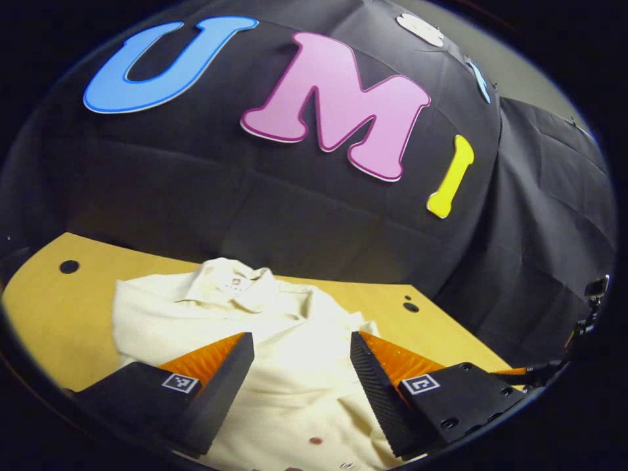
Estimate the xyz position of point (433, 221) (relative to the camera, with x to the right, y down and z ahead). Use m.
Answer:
(0.360, -0.051, 0.556)

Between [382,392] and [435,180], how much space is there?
55.7 cm

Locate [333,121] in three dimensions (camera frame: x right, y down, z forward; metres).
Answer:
(0.037, -0.230, 0.321)

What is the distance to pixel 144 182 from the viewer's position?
28.1 centimetres

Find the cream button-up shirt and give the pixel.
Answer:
[252, 327]

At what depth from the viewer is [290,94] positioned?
0.275 m

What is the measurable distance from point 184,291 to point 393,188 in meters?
0.502

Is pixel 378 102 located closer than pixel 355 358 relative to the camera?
No

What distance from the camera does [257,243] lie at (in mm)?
430

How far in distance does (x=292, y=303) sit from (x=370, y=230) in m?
0.267

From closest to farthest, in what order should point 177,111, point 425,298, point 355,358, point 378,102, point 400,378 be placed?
point 400,378 < point 355,358 < point 177,111 < point 378,102 < point 425,298

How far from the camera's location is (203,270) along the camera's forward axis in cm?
37.8

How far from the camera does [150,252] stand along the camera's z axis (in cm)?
36.0

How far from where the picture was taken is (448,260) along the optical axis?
704 mm

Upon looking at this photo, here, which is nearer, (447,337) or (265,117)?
(265,117)

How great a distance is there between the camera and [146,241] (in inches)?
13.45

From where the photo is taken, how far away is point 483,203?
2.029ft

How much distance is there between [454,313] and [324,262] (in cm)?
69.9
